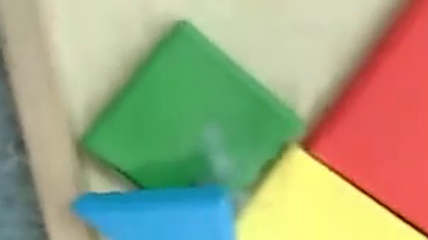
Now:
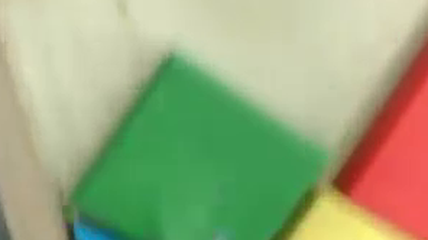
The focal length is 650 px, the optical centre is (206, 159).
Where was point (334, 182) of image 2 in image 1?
[303, 143]
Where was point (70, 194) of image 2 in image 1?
[84, 138]
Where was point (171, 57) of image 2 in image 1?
[176, 25]
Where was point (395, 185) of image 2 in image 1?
[355, 142]
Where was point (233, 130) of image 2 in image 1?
[224, 89]
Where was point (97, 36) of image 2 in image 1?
[115, 5]
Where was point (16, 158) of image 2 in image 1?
[42, 103]
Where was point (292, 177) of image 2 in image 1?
[271, 131]
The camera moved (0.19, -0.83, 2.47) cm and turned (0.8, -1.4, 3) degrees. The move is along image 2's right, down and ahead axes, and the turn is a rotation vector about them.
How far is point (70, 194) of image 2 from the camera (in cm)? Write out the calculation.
Match in image 1: (84, 138)
Lens distortion: small
With the camera's turn undone = (84, 138) rotated by (-0.8, 1.4, -3) degrees = (100, 153)
Disparity in y = 153 - 194 = -41 px
Pixels from centre = 153 - 159 = -6 px
Depth = (focal length · move down - pixels from centre · move ahead) / disparity = (650 · (-0.83) - (-6) · 2.47) / (-41) = (-539.5 - (-14.82)) / (-41) = -524.68 / (-41) = 12.8 cm
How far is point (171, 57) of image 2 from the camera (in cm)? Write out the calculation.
Match in image 1: (176, 25)
Lens distortion: small
With the camera's turn undone = (176, 25) rotated by (-0.8, 1.4, -3) degrees = (185, 36)
Disparity in y = 36 - 57 = -21 px
Pixels from centre = 36 - 159 = -123 px
Depth = (focal length · move down - pixels from centre · move ahead) / disparity = (650 · (-0.83) - (-123) · 2.47) / (-21) = (-539.5 - (-303.81)) / (-21) = -235.69 / (-21) = 11.2 cm
